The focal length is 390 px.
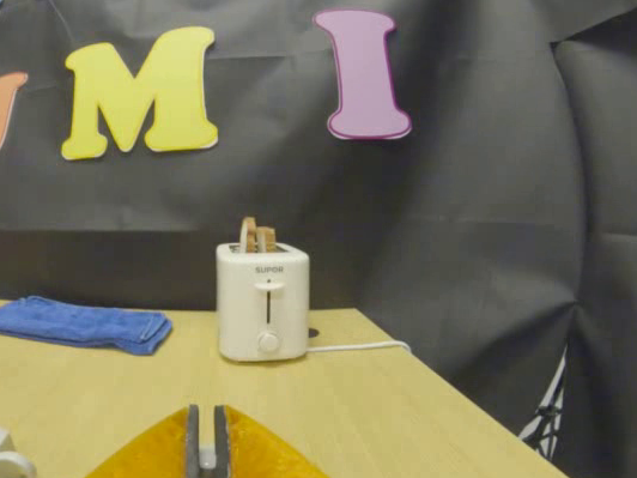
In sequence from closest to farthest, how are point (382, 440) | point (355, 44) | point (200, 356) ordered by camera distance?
point (382, 440), point (200, 356), point (355, 44)

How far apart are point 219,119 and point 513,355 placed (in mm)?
773

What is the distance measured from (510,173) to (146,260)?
2.377 ft

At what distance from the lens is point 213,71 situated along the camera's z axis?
679 millimetres

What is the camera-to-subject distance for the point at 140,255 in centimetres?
68.3

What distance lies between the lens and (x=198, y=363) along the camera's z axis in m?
0.474

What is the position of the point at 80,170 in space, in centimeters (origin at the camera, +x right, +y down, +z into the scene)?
(-48.9, -16.9, 67.5)

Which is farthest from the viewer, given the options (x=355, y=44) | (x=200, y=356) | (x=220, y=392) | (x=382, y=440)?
(x=355, y=44)

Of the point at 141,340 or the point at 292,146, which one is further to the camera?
the point at 292,146

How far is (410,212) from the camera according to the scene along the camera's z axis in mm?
694

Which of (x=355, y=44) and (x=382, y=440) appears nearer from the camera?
(x=382, y=440)

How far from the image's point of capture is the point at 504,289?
65.8 cm

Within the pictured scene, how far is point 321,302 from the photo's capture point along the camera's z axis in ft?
2.476

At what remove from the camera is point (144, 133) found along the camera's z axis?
0.687m

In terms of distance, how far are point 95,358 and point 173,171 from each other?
1.397 ft

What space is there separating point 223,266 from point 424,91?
51.1 centimetres

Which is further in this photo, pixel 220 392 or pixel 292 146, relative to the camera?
pixel 292 146

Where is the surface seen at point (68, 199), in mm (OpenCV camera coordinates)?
(-514, -98, 669)

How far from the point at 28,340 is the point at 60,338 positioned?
0.062m

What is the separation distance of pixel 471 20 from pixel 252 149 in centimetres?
56.9

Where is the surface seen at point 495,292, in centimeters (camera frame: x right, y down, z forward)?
(34.1, 11.0, 66.4)

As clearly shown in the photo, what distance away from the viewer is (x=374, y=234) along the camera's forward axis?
713mm

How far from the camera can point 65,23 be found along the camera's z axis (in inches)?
25.93
